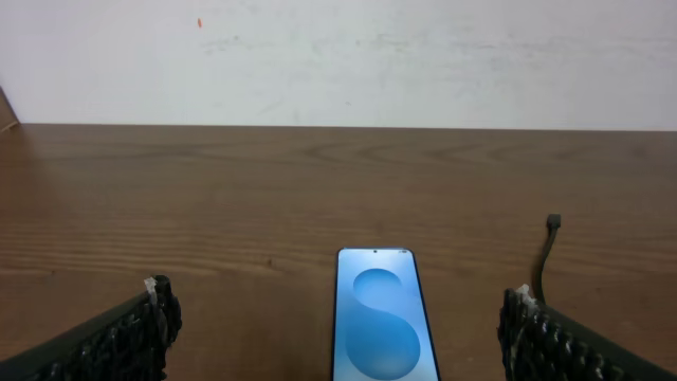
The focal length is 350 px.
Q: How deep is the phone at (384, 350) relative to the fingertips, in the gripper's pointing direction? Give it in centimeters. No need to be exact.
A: 10 cm.
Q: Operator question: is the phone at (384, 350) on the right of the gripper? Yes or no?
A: Yes.
